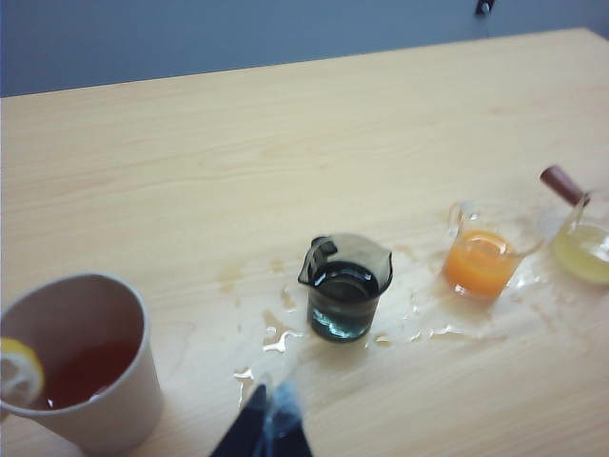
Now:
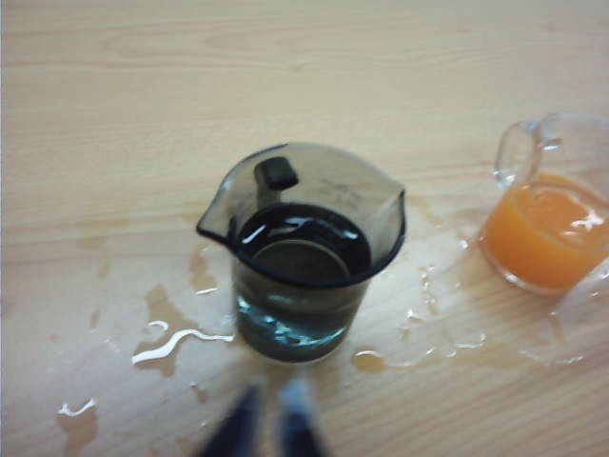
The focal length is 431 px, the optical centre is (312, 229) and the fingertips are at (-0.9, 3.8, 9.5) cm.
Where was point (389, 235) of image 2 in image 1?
[385, 275]
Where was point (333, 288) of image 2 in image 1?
[360, 302]
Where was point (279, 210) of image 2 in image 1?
[330, 266]
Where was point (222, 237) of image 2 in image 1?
[307, 282]
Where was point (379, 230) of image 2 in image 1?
[380, 273]
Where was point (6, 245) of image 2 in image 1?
[183, 294]
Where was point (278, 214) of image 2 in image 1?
[329, 268]
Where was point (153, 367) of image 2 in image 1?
[274, 350]
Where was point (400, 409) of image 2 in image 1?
[401, 363]
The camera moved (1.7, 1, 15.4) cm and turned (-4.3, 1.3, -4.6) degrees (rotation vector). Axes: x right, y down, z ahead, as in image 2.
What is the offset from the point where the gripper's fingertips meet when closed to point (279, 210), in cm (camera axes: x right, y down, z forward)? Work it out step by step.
Match in image 1: (330, 266)
Lens distortion: small
Without the rotation = (330, 266) rotated by (4.3, -1.3, 4.6) degrees = (318, 235)
Disparity in x = 318 - 279 = 39 px
Pixels from centre = 318 - 312 = 6 px
Depth = (focal length * move right - pixels from centre * move ahead) / disparity = (431 * 1.7 - 6 * 15.4) / 39 = (732.7 - 92.4) / 39 = 640.3 / 39 = 16.4 cm
Right of the camera = (x - centre x) * depth / focal length = (279 - 312) * 16.4 / 431 = -1.3 cm
Down from the camera = (y - centre y) * depth / focal length = (210 - 229) * 16.4 / 431 = -0.7 cm
From the fingertips = (right, down, depth) - fingertips = (-1.3, -0.7, 16.4) - (-0.9, 3.8, 9.5) = (-0.4, -4.5, 6.9) cm
Between the fingers? no
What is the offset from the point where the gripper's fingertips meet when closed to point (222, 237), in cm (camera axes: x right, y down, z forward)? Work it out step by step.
Match in image 1: (307, 282)
Lens distortion: small
Without the rotation = (307, 282) rotated by (4.3, -1.3, 4.6) degrees = (294, 249)
Disparity in x = 294 - 222 = 72 px
Pixels from centre = 294 - 312 = -18 px
Depth = (focal length * move right - pixels from centre * move ahead) / disparity = (431 * 1.7 - (-18) * 15.4) / 72 = (732.7 - (-277.2)) / 72 = 1009.9 / 72 = 14.0 cm
Right of the camera = (x - centre x) * depth / focal length = (222 - 312) * 14.0 / 431 = -2.9 cm
Down from the camera = (y - centre y) * depth / focal length = (237 - 229) * 14.0 / 431 = 0.3 cm
From the fingertips = (right, down, depth) - fingertips = (-2.9, 0.3, 14.0) - (-0.9, 3.8, 9.5) = (-2.0, -3.5, 4.5) cm
Between the fingers? no
